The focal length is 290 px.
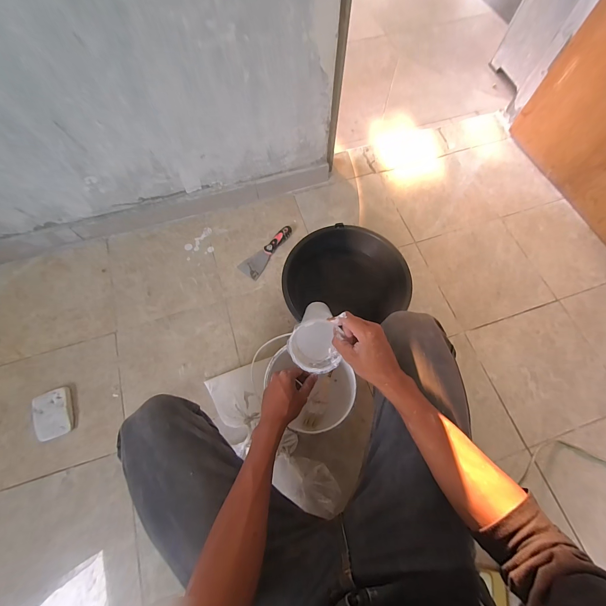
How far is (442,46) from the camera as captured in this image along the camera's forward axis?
1.283 meters

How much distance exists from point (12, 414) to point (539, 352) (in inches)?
50.90

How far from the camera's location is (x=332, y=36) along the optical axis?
23.67 inches

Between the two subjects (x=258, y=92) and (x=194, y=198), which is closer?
(x=258, y=92)

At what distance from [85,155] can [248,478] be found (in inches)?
29.33

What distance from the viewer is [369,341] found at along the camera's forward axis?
0.412 metres

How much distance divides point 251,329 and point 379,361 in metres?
0.436

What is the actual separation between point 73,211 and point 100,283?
7.51 inches

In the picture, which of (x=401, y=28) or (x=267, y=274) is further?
(x=401, y=28)

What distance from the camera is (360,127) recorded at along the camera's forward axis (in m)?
1.095

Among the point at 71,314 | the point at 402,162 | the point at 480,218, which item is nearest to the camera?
the point at 71,314

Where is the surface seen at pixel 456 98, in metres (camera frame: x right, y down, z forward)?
(0.614, -0.818, 1.159)

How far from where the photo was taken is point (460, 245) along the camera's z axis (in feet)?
2.817

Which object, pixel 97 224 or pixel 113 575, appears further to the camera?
pixel 97 224

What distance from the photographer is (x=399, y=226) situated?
0.882 metres

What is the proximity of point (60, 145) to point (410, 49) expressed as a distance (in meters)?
1.415

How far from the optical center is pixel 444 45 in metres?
1.284

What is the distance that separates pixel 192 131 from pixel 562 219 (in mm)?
1075

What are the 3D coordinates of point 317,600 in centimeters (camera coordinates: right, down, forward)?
(1.8, 37.2, 36.2)

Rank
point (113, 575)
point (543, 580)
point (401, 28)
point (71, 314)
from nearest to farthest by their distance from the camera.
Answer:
1. point (543, 580)
2. point (113, 575)
3. point (71, 314)
4. point (401, 28)

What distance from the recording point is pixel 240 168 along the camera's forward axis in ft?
2.662

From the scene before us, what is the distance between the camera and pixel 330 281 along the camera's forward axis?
76.4cm

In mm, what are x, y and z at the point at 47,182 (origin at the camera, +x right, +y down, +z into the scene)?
(-591, -278, 673)
